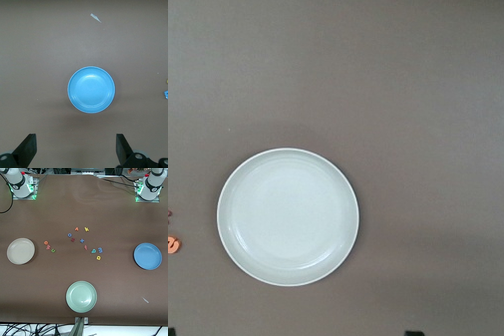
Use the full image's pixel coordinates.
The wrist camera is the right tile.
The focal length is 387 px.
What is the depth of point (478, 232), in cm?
56.9
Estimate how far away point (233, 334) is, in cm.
59.9
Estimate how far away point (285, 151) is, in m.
0.533
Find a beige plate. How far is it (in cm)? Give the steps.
Position in the image: (288, 217)
Edge pixels: (217, 217), (359, 217)
Span in the image = 359 - 217 = 142 px
True span ≈ 20.0 cm
Depth = focal length × true span / span in the image = 387 × 20.0 / 142 = 54.5 cm
